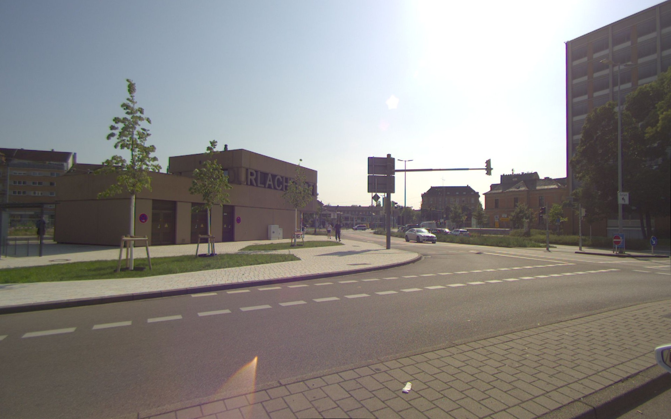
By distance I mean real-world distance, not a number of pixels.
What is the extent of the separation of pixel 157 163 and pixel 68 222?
1755 centimetres

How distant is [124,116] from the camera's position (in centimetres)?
1082

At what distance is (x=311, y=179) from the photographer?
39654 millimetres

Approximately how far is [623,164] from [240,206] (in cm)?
4210

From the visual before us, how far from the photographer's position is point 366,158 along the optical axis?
2363 cm

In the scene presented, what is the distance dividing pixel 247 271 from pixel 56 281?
14.8ft

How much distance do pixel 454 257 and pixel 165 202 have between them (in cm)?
1855

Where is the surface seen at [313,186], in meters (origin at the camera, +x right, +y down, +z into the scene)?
(-2.88, -2.88, 40.12)

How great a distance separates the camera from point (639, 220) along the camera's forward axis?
49663mm

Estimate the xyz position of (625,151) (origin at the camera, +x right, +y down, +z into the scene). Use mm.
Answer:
(31792, -6456, 38140)

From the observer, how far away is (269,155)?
32.7 metres

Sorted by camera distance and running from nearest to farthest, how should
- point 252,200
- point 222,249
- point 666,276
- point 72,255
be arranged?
point 666,276 → point 72,255 → point 222,249 → point 252,200

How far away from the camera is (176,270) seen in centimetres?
1048

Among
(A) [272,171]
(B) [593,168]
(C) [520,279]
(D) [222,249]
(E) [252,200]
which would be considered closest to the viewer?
(C) [520,279]

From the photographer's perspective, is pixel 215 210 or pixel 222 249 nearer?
pixel 222 249

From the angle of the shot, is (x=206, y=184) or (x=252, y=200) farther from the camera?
(x=252, y=200)

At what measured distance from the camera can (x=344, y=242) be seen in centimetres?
2607

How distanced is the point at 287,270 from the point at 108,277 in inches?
185

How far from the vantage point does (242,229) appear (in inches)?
1151

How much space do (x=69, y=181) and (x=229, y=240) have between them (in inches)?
443

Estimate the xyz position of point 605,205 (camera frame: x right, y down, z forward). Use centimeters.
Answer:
(3262, -80, 4194)

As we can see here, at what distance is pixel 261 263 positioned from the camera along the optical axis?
41.3 feet

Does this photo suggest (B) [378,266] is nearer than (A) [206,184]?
Yes
